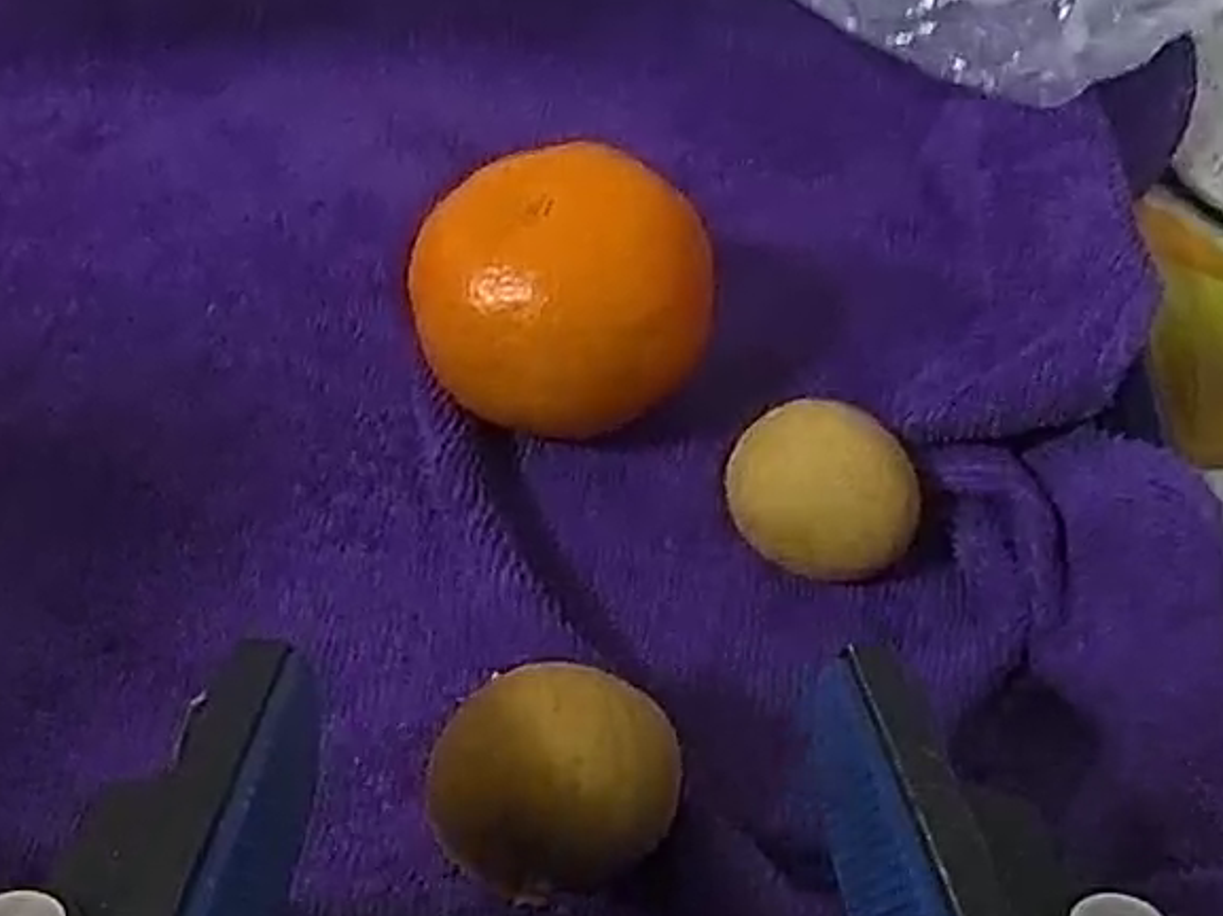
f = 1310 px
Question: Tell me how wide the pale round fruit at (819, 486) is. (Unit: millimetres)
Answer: 26 mm.

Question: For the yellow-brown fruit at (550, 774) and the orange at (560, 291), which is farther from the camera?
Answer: The orange.

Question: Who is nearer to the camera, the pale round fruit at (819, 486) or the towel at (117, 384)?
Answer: The pale round fruit.

